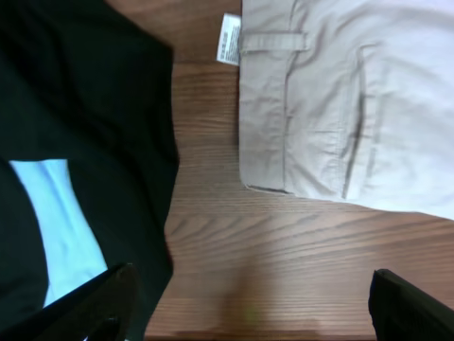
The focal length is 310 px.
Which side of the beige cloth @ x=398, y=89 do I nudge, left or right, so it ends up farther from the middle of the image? left
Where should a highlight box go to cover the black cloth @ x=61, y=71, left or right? left
